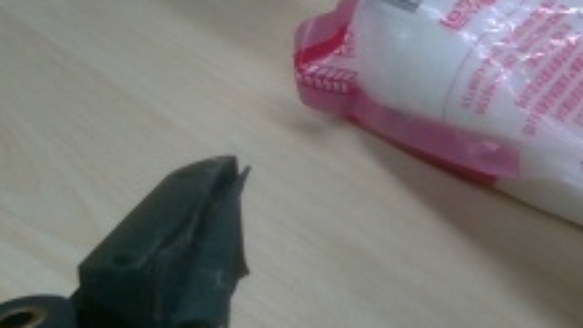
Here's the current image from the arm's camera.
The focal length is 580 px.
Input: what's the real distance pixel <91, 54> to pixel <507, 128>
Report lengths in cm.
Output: 16.4 centimetres
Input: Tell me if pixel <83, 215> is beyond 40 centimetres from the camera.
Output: No
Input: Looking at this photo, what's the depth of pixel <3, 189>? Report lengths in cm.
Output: 19.9 centimetres
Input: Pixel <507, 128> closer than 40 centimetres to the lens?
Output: Yes
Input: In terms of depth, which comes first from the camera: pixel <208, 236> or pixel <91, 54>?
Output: Pixel <208, 236>
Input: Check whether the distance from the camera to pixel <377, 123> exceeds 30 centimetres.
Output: No
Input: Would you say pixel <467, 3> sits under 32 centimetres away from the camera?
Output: Yes
